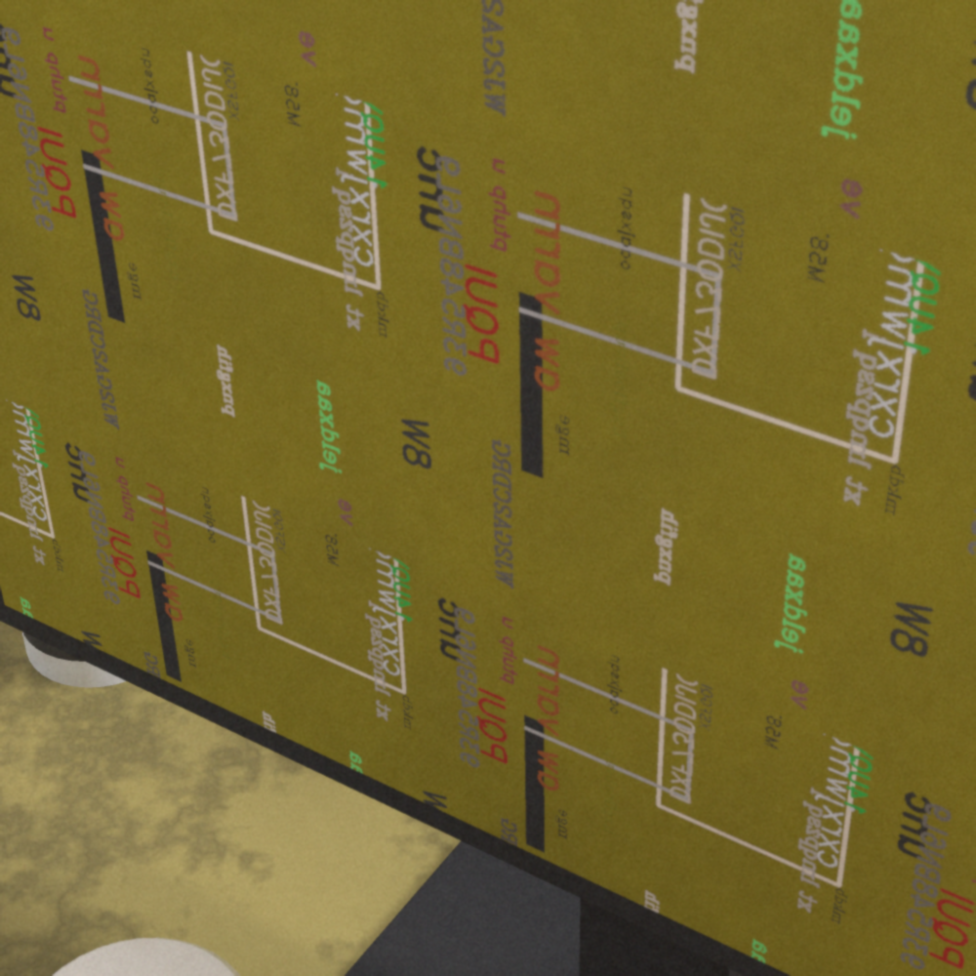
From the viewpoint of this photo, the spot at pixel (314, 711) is 65.9cm away.
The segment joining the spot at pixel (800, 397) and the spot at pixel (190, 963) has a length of 23.4cm.
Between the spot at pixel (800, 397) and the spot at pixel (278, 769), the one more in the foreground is the spot at pixel (800, 397).
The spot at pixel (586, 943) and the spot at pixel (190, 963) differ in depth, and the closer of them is the spot at pixel (190, 963).
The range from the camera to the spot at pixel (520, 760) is 61.0cm.
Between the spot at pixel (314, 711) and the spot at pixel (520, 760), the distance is 8.4cm.
